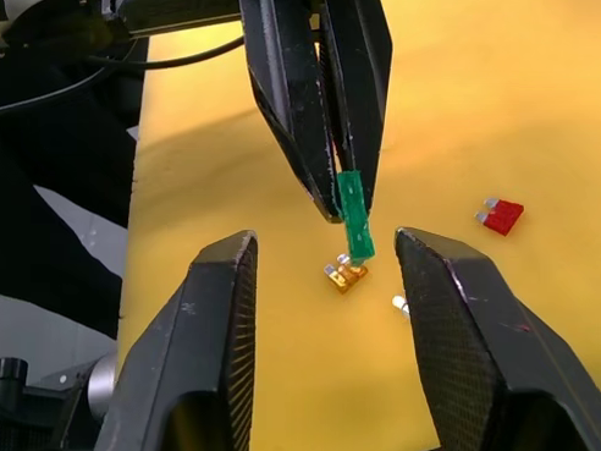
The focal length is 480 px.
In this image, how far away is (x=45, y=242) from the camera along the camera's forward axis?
741 mm

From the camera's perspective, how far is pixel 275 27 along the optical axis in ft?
0.349

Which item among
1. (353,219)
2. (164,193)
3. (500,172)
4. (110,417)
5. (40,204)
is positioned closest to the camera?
(110,417)

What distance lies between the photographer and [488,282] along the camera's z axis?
73mm

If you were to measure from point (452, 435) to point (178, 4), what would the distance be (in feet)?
0.433

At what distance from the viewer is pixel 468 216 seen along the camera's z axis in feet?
0.827

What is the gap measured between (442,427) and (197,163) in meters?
0.295

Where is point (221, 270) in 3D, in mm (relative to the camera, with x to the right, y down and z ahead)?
(-12, 7, 75)

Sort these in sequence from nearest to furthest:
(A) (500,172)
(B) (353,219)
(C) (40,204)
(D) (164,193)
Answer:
(B) (353,219) < (A) (500,172) < (D) (164,193) < (C) (40,204)

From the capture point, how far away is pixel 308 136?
0.098 metres

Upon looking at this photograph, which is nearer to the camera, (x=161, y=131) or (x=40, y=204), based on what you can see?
(x=161, y=131)

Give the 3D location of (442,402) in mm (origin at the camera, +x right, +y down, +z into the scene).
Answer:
(23, 29, 79)

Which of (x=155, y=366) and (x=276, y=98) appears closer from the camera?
(x=155, y=366)

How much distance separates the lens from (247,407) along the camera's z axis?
0.074 meters

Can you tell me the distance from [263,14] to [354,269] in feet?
0.530

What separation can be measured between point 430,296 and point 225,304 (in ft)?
0.118

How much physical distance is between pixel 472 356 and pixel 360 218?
0.120ft

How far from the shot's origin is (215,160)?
1.117ft

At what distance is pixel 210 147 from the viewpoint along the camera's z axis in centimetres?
35.1

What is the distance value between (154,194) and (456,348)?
30.3 centimetres

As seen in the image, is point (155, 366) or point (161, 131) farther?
point (161, 131)

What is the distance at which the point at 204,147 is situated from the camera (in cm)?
35.4

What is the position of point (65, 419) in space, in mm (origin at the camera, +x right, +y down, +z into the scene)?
(-191, 158, 384)
